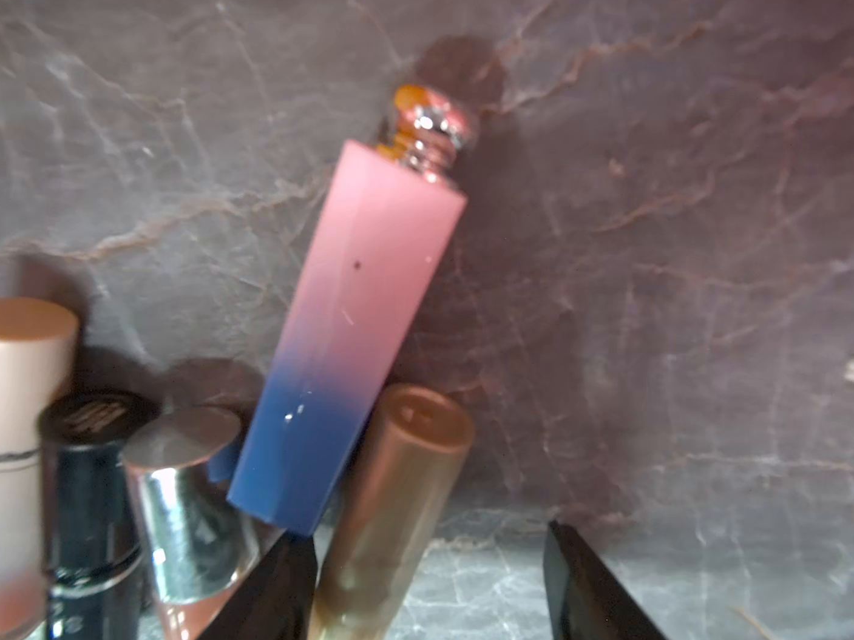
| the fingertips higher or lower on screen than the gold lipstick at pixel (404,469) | lower |
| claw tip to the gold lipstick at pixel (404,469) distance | 0.030 m |
